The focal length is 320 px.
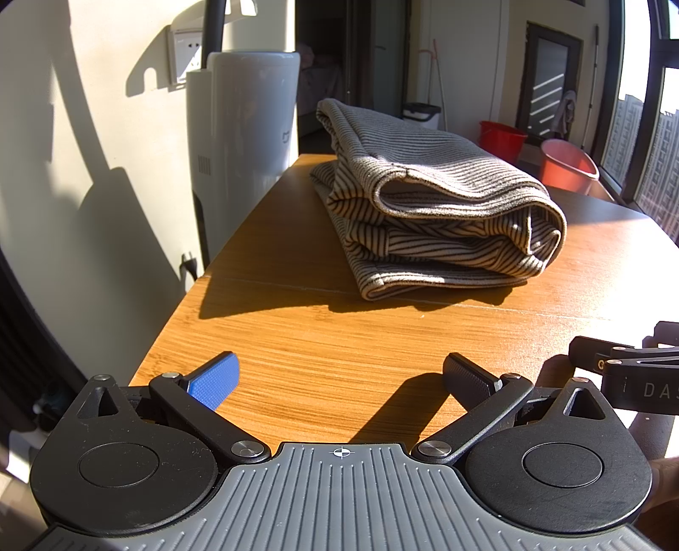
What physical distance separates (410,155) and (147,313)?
1.707ft

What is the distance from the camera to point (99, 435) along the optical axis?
0.053 m

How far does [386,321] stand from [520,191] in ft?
0.406

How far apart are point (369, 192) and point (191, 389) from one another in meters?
0.124

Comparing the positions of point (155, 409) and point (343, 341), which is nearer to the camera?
point (155, 409)

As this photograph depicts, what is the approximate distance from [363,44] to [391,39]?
76.9 cm

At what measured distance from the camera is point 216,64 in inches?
10.44

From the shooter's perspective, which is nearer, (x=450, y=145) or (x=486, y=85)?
(x=450, y=145)

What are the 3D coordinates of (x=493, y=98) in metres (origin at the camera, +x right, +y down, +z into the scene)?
(1.099, -1.311, 1.810)

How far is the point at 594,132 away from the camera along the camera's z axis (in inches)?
62.46

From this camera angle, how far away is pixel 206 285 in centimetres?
20.7

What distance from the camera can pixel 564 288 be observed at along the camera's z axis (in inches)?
8.08

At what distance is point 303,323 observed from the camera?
183 millimetres

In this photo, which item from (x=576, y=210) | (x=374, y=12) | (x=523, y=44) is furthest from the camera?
(x=523, y=44)

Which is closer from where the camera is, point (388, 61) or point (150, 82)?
point (150, 82)

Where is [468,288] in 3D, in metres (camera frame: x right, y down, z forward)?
(0.084, 0.004, 0.196)

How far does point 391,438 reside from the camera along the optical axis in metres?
0.130

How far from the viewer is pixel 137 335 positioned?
19.45 inches

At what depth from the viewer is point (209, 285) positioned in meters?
0.208

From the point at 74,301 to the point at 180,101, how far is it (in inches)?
14.78

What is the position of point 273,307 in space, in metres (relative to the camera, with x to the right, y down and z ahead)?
(-0.040, 0.016, 0.192)

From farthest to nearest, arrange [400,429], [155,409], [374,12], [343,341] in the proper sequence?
1. [374,12]
2. [343,341]
3. [400,429]
4. [155,409]

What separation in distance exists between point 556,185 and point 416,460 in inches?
79.21
